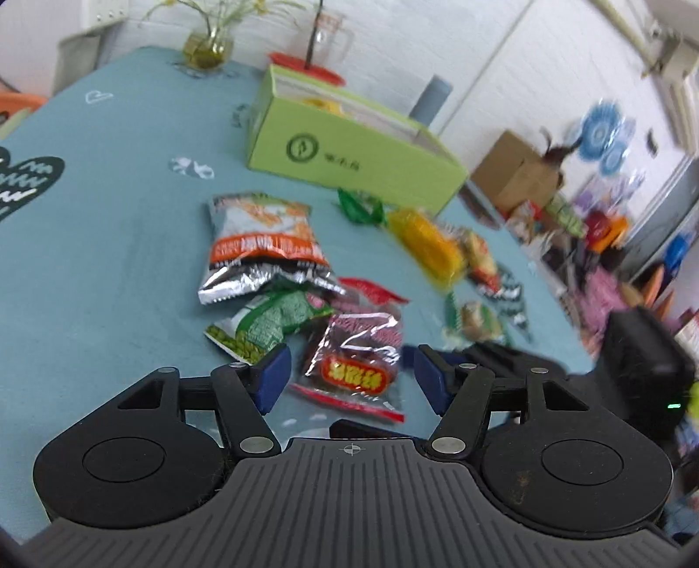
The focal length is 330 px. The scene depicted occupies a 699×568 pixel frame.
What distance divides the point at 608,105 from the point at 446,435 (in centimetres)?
151.1

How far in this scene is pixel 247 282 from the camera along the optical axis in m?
0.190

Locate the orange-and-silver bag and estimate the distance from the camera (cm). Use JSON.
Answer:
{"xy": [261, 244], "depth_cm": 19.9}

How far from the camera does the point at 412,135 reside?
0.522 m

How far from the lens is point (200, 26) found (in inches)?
17.75

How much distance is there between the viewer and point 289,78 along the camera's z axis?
396 mm

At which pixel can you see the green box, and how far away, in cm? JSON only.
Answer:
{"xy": [349, 153], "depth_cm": 35.1}

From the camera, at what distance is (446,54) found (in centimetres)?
72.6

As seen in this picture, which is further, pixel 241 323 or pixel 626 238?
pixel 626 238

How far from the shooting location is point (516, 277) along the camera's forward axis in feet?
1.628

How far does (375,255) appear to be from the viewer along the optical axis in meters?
0.333

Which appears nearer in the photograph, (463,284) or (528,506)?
(528,506)

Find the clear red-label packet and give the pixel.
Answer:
[356, 367]

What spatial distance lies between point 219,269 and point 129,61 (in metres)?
0.578

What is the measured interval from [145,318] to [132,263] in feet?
0.153

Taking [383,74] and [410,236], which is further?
[383,74]

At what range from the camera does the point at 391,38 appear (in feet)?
2.203

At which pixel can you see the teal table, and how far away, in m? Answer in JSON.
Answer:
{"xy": [109, 244], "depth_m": 0.185}

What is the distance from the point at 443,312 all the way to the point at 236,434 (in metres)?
0.286

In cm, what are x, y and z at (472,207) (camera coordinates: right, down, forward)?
(22.5, -12.9, 59.7)

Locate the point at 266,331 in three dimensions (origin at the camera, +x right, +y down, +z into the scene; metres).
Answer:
(-0.052, 0.033, 0.182)
